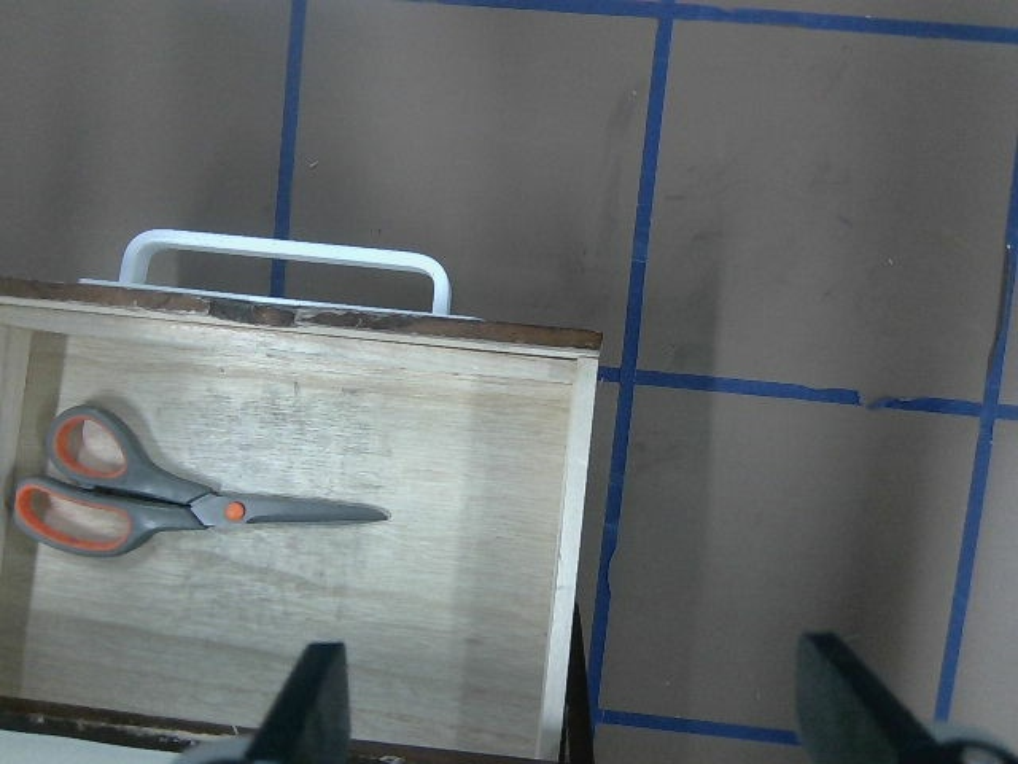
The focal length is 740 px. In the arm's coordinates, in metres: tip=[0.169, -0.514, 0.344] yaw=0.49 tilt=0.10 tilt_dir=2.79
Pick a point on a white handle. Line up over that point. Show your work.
White handle: pixel (150, 242)
Going straight down, the gripper lands at: (566, 495)
Gap right in the picture ≈ -0.211 m
Gap up in the picture ≈ 0.129 m
Picture right, in the arm's axes = (cos(yaw), sin(yaw)) = (cos(0.49), sin(0.49)) = (0.882, 0.471)
Picture up, in the arm's axes = (-sin(yaw), cos(yaw)) = (-0.471, 0.882)
Move = gap right × picture right + gap up × picture up = -0.211 × (0.882, 0.471) + 0.129 × (-0.471, 0.882) = (-0.247, 0.014) m
New position = tip + move = (0.169, -0.514) + (-0.247, 0.014) = (-0.078, -0.500) m
Length of the move = √((-0.247)² + 0.014²) = 0.247 m
Lined up before moving (within 0.02 m)? 0.247 ≥ 0.02, so no
